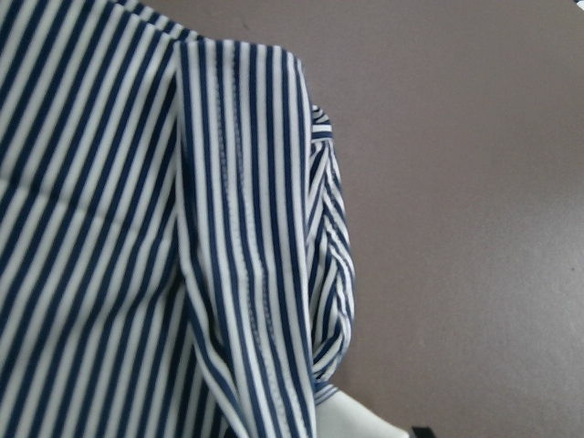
1. For this image, determine the depth of the point at (401, 79).
(a) 3.3 cm
(b) 6.4 cm
(c) 12.5 cm
(d) 24.6 cm
(d) 24.6 cm
2. How far does the camera sit from the point at (464, 304)?
(a) 22.9 cm
(b) 50.0 cm
(a) 22.9 cm
3. depth of the point at (99, 279)
(a) 8.2 cm
(b) 16.6 cm
(b) 16.6 cm
4. the depth at the point at (547, 28)?
(a) 34.3 cm
(b) 19.1 cm
(a) 34.3 cm
5. Please tell me the depth of the point at (112, 407) as seen from the camera.
(a) 52.9 cm
(b) 16.0 cm
(c) 29.1 cm
(d) 8.8 cm
(b) 16.0 cm
6. What's the camera's distance to the point at (75, 241)?
(a) 9.4 cm
(b) 16.8 cm
(b) 16.8 cm
7. Distance from the point at (75, 241) to the point at (401, 79)?
(a) 19.1 cm
(b) 27.7 cm
(c) 58.0 cm
(d) 40.1 cm
(a) 19.1 cm
8. Estimate depth: the point at (190, 283).
(a) 17.3 cm
(b) 10.0 cm
(a) 17.3 cm
